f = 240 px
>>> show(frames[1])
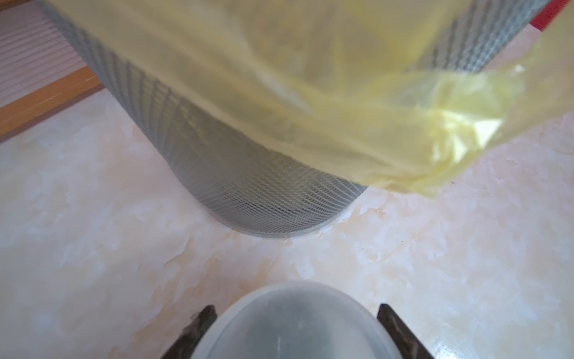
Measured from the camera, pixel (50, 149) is 9.0 in away.
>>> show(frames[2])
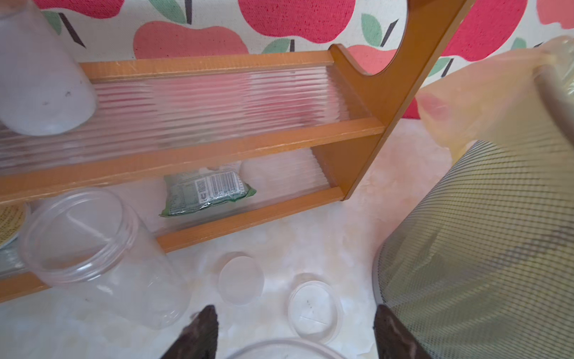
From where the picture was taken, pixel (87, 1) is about 13.7 in away.
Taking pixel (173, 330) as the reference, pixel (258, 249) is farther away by 2.4 in.
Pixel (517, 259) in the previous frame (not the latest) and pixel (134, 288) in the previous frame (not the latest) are 12.8 in apart.
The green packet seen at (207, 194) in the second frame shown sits 12.6 in from the camera.
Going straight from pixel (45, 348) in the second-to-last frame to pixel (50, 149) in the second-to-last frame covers 6.2 in.
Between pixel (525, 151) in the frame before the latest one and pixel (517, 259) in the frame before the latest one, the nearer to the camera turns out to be pixel (517, 259) in the frame before the latest one.
